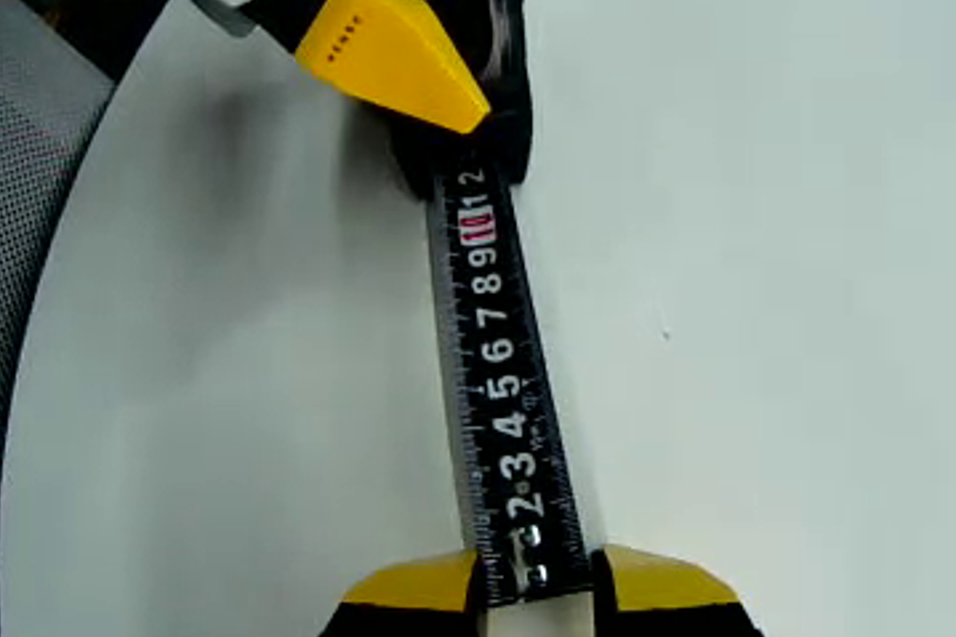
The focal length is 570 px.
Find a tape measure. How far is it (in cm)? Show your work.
Position in the image: (507, 443)
Opposite edges: (446, 389), (545, 368)
Span in pixels = sqrt((545 - 446)^2 + (389 - 368)^2) = 101 px
Actual span ≈ 2.4 cm
Depth = focal length * actual span / span in pixels = 570 * 2.4 / 101 = 13.5 cm
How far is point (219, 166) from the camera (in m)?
0.20
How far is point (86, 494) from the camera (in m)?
0.13
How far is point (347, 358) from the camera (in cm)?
15.5
